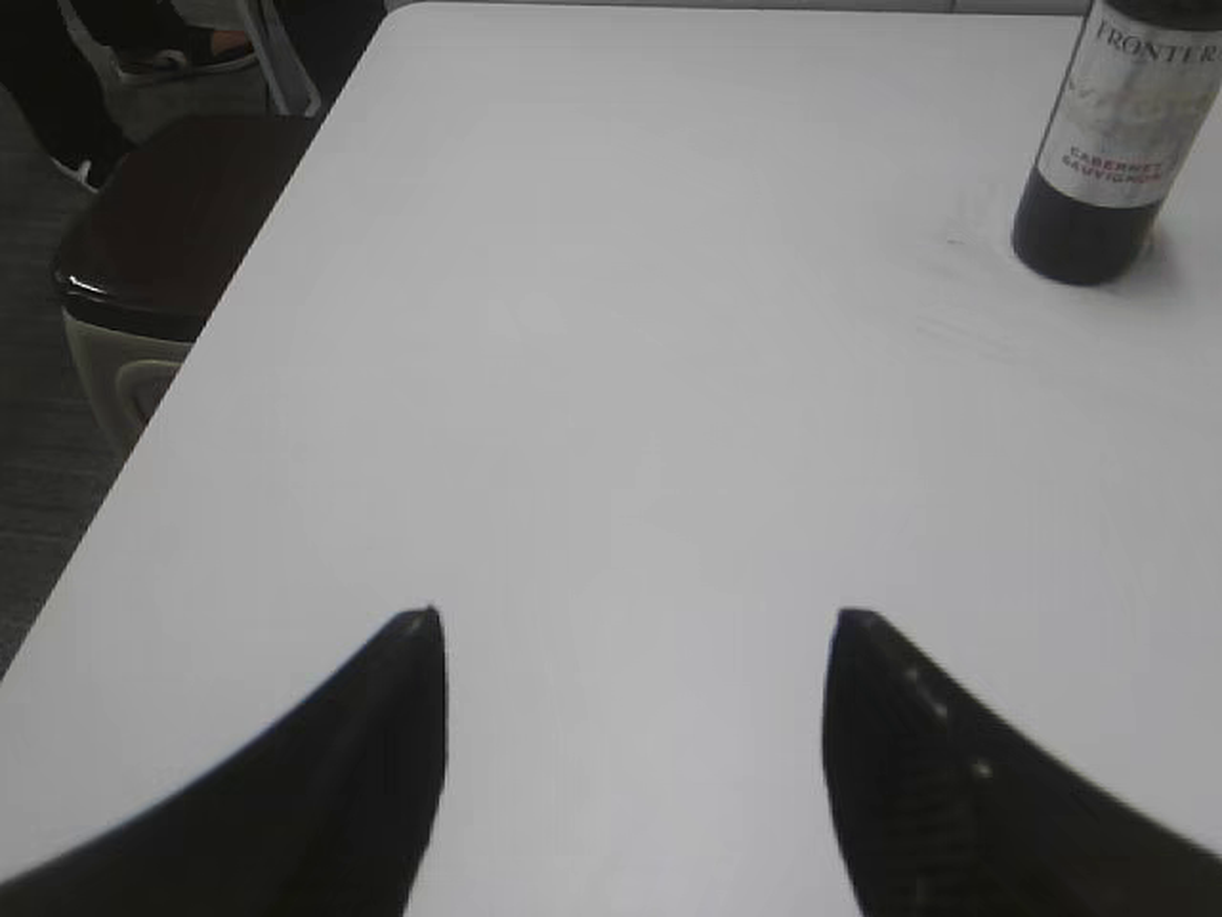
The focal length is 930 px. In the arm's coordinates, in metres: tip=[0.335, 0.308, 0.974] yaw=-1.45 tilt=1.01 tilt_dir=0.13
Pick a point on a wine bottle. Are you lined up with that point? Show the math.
Wine bottle: at (1142, 77)
Going straight down, the gripper lands: below the image
Gap right in the image ≈ 0.200 m
Gap up in the image ≈ 0.290 m
Image right, in the arm's axes = (cos(yaw), sin(yaw)) = (cos(-1.45), sin(-1.45)) = (0.121, -0.993)
Image up, in the arm's axes = (-sin(yaw), cos(yaw)) = (0.993, 0.121)
Move = gap right · image right + gap up · image up = 0.200 · (0.121, -0.993) + 0.290 · (0.993, 0.121) = (0.312, -0.164) m
Target = tip + move = (0.335, 0.308) + (0.312, -0.164) = (0.647, 0.144) m
Length of the move = √(0.312² + (-0.164)²) = 0.352 m
Lined up (within 0.02 m)? 0.352 ≥ 0.02, so no
